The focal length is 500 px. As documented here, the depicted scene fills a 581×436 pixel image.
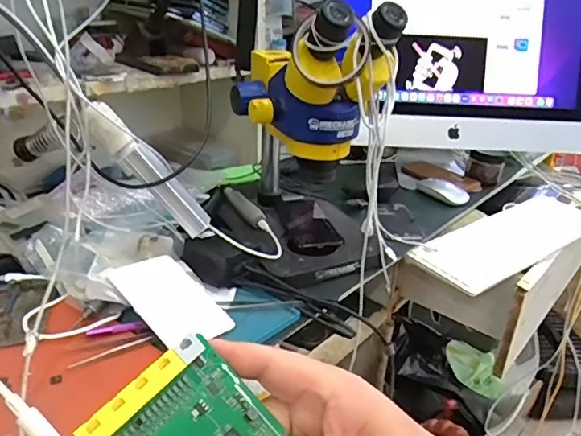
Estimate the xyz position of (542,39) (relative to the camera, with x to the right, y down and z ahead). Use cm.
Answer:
(50.0, -35.3, 98.8)

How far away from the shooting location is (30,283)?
64.2 cm

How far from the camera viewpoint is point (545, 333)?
1.52 meters

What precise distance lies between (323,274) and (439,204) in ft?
1.42

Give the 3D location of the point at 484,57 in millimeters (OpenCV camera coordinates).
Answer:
(408, -337, 1048)

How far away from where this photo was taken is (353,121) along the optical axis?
0.65 metres

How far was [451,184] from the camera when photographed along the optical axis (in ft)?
3.35

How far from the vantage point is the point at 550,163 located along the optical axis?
5.248ft

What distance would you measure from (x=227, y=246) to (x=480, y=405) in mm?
855

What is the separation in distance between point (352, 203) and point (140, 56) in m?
0.45

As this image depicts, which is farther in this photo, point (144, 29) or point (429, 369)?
point (429, 369)

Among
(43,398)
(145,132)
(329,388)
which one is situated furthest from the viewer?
(145,132)

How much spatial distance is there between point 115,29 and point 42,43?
402 millimetres

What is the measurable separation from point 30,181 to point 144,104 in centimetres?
31.2

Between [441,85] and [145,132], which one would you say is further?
[145,132]

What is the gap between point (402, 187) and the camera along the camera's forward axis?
107.2cm

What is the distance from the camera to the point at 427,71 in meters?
1.01

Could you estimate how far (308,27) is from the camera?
1.821ft

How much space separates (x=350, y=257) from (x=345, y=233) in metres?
0.08

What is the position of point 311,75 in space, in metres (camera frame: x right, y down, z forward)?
(0.024, -0.162, 0.569)

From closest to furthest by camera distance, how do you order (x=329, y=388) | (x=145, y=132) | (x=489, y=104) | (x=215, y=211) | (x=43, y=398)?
(x=329, y=388) < (x=43, y=398) < (x=215, y=211) < (x=489, y=104) < (x=145, y=132)

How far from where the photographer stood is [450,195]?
3.287 feet

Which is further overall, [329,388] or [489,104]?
[489,104]
